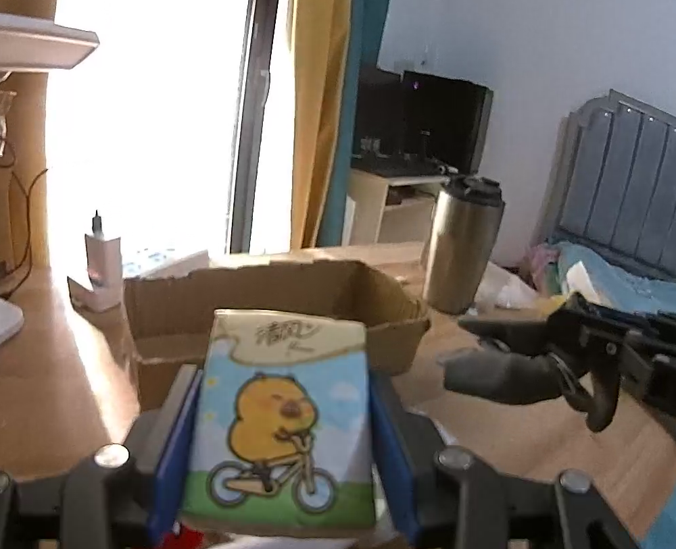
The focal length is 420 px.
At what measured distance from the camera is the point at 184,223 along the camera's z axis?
1388mm

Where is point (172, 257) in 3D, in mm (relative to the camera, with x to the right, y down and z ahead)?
(-207, -22, 495)

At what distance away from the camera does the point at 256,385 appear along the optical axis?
10.4 cm

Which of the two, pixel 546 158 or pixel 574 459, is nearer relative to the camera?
pixel 574 459

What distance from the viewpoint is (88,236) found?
383 mm

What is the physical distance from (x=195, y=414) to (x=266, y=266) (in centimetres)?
31.4

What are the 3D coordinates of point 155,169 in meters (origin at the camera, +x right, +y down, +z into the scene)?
(-0.590, -0.348, 1.234)

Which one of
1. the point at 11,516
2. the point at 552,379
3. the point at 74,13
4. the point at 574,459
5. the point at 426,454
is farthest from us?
the point at 74,13

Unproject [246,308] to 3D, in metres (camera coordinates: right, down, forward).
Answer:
(-0.092, 0.034, 0.411)

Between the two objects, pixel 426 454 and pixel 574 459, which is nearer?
pixel 426 454

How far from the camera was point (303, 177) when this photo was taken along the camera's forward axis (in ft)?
3.706

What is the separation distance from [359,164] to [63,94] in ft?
3.423

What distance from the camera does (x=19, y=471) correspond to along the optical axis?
0.653 ft

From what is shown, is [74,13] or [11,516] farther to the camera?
[74,13]

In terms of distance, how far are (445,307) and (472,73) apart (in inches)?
74.50

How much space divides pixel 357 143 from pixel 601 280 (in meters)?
1.197

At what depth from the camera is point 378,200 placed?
1413 millimetres

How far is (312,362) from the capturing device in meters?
0.112

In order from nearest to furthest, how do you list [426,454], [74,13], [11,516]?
1. [11,516]
2. [426,454]
3. [74,13]

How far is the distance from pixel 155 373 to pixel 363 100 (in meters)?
1.678

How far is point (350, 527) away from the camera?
8.3 cm

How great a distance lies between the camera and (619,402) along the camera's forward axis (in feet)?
1.306

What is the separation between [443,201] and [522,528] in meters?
0.453
